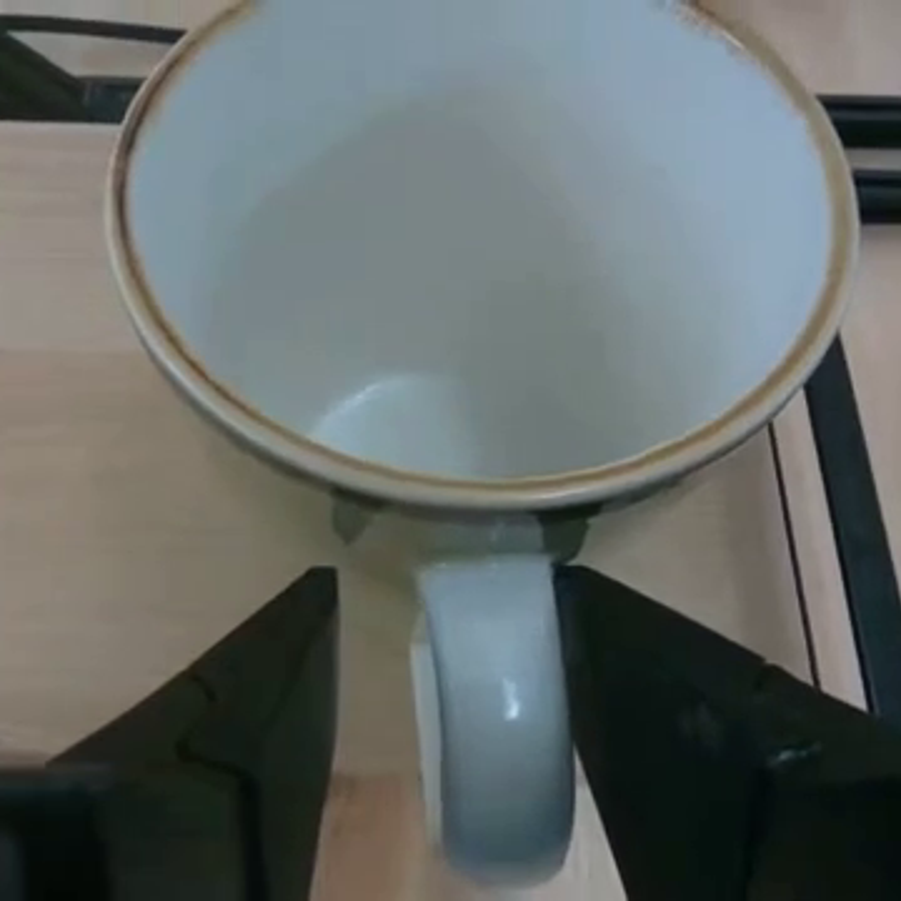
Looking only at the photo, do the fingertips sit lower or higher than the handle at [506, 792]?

higher

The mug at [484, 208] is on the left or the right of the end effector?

right

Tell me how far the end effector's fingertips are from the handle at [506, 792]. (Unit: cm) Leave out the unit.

2.7

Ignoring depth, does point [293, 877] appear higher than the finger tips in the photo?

no

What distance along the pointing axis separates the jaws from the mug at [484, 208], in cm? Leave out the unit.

7.3

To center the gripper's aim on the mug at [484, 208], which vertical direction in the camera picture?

up

